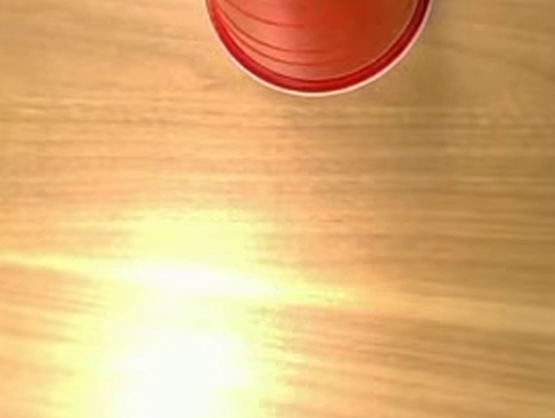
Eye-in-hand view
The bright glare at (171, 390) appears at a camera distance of 34.7 centimetres.
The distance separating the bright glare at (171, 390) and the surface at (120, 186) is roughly 9.2 centimetres.
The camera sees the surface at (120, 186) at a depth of 35.0 centimetres.
